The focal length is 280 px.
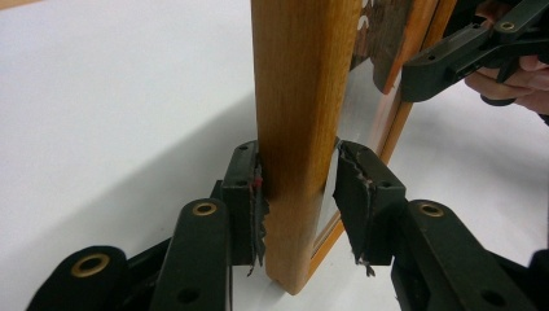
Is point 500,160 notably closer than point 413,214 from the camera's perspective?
No

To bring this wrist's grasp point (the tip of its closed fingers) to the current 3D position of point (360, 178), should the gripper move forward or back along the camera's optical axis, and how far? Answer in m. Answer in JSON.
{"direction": "back", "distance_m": 0.031}

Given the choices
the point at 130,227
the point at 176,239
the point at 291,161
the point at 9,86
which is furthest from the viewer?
the point at 9,86

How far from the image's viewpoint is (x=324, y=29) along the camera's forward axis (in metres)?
0.062

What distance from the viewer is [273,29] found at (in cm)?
6.7

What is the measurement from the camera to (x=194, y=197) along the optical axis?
0.191 meters

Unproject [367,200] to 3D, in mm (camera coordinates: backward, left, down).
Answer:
(-76, -25, 12)

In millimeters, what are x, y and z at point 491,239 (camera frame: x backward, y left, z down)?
(-224, -174, 67)

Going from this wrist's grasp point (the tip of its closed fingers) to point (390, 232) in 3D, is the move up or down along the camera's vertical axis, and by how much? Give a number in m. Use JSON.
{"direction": "down", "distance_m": 0.019}

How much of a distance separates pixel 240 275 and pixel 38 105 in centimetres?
19.5

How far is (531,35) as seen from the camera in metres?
0.133

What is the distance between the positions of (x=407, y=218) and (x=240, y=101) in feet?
0.677

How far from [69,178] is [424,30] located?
22.5 centimetres

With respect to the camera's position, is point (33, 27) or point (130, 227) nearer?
point (130, 227)

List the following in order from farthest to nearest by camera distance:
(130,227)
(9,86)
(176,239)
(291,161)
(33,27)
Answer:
(33,27) → (9,86) → (130,227) → (291,161) → (176,239)

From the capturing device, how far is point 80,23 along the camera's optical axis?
272mm

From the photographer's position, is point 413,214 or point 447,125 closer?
point 413,214

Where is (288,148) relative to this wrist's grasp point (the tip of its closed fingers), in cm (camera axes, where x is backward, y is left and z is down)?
(2.7, 0.6, -0.4)

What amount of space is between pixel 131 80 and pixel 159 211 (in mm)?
128

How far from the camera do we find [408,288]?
0.069 m

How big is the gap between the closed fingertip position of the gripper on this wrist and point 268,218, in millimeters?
28

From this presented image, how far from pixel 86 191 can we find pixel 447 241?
0.197 meters

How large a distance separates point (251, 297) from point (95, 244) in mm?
96

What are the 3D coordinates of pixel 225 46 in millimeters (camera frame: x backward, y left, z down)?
(-299, 52, -117)

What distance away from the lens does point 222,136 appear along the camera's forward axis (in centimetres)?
22.7

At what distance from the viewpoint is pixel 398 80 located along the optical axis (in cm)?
13.6

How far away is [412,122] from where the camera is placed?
0.953 feet
